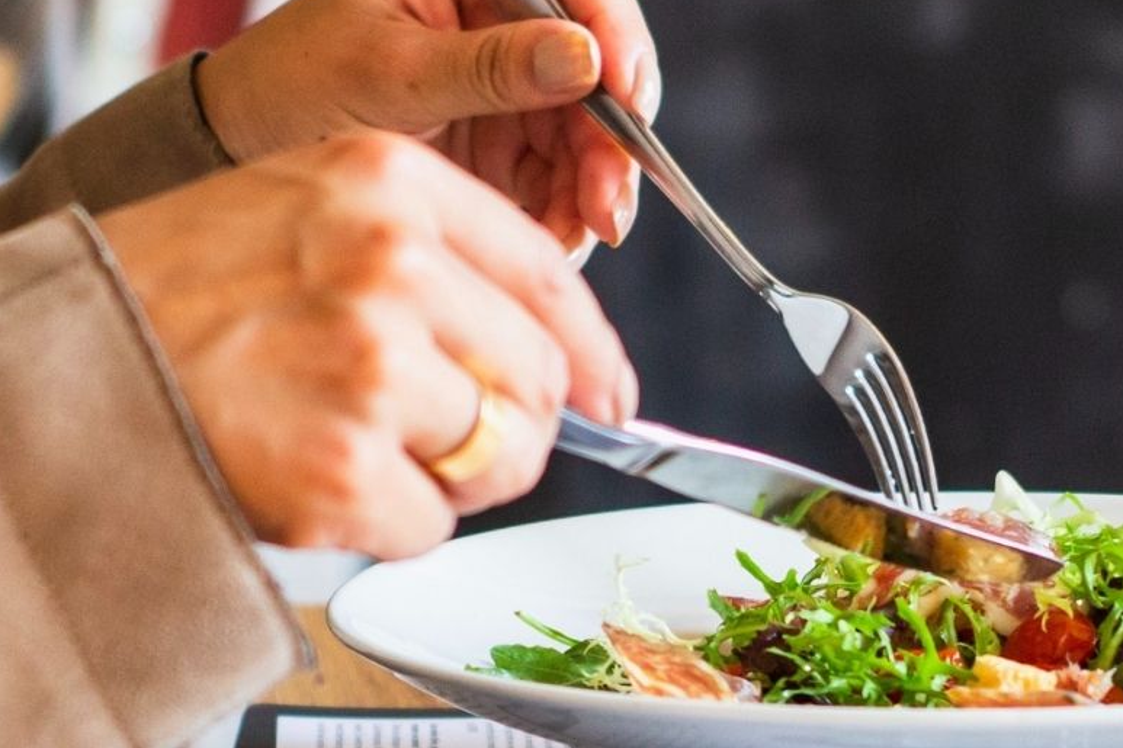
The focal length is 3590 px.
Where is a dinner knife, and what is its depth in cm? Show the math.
Location: (804, 498)
Edge pixels: (558, 426), (1049, 577)
Span in the image = sqrt((1049 - 558)**2 + (577 - 426)**2) = 514 px
Actual span ~ 10.6 cm
Depth = focal length * actual span / span in the image = 3590 * 10.6 / 514 = 74.0 cm
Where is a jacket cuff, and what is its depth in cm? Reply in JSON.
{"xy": [115, 490], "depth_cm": 66.5}
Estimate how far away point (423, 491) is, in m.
0.69
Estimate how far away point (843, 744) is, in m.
0.72
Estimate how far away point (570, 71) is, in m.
0.95
